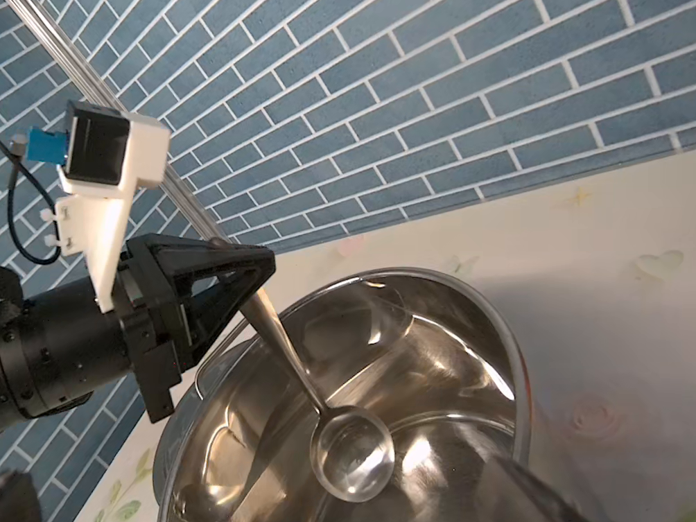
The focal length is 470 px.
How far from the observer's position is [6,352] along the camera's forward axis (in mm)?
199

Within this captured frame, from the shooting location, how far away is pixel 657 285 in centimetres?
48.4

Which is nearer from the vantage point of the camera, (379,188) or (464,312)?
(464,312)

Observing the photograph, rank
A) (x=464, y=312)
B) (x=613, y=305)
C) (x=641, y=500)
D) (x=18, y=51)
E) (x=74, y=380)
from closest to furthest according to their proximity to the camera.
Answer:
(x=74, y=380) < (x=464, y=312) < (x=641, y=500) < (x=613, y=305) < (x=18, y=51)

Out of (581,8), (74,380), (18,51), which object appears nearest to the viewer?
(74,380)

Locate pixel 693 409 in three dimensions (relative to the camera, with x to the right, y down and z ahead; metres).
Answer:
(0.233, 0.094, 0.401)

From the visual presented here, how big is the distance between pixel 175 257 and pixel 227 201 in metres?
0.736

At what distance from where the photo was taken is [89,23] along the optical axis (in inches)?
29.10

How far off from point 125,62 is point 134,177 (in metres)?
0.719

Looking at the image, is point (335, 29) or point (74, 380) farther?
point (335, 29)

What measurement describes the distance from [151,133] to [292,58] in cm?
52.4

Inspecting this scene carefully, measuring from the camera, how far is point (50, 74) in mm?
769

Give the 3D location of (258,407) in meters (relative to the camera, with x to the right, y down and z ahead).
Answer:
(-0.083, 0.122, 0.424)

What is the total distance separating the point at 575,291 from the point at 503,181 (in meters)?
0.240

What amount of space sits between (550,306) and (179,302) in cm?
40.6

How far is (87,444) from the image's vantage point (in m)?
0.770

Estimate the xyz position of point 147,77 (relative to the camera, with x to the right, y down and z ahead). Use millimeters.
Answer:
(-370, -315, 785)

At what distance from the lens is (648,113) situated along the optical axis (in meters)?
0.600

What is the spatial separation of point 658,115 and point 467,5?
0.778 ft

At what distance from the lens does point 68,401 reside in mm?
223

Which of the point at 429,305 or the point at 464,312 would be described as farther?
the point at 429,305

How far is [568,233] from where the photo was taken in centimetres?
58.5

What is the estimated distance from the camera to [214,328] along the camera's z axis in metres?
0.266
